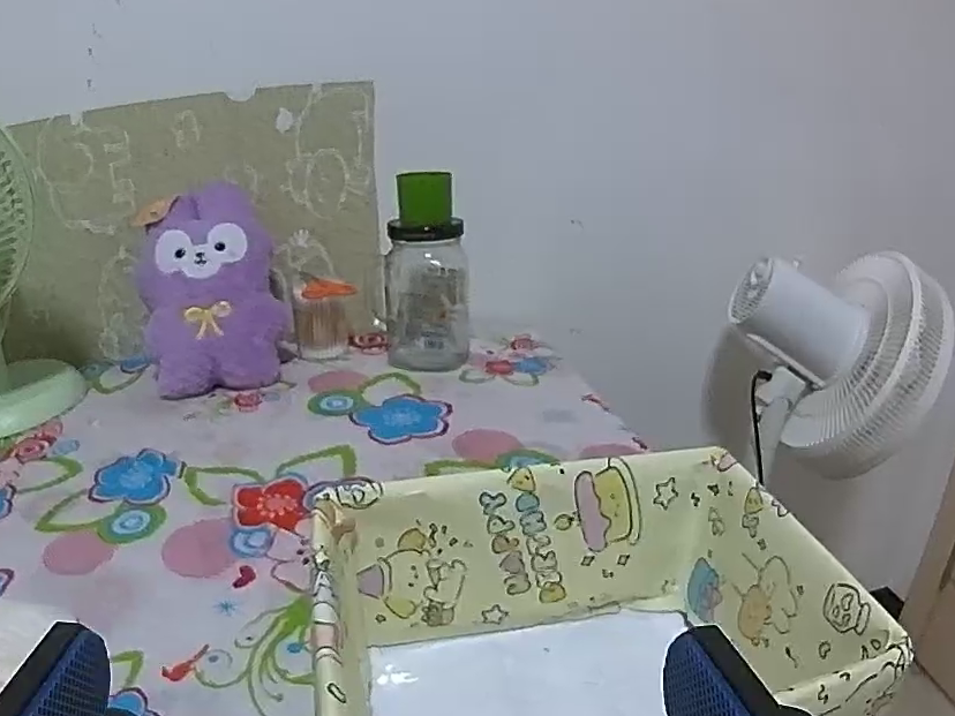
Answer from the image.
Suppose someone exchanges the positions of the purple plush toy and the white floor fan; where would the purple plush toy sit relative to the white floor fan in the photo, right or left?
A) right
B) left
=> A)
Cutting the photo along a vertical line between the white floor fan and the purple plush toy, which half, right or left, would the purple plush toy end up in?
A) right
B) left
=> B)
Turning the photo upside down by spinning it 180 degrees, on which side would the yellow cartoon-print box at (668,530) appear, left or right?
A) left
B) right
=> A)
